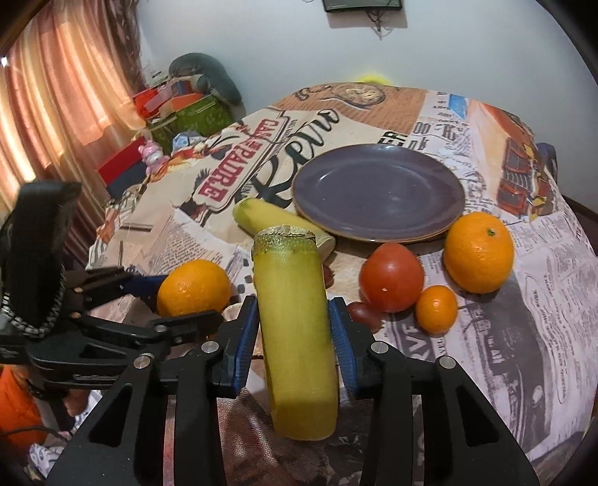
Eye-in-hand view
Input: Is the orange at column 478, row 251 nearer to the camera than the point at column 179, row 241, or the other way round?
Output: The orange at column 478, row 251, I think.
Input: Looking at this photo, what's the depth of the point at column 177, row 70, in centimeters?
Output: About 112 cm from the camera.
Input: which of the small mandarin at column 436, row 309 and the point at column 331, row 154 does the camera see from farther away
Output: My answer is the point at column 331, row 154.
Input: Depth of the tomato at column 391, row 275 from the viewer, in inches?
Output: Depth: 5 in.
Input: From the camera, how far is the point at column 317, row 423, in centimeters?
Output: It's about 9 cm away.
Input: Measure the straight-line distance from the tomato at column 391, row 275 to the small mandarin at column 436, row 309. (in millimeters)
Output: It's about 41 mm.
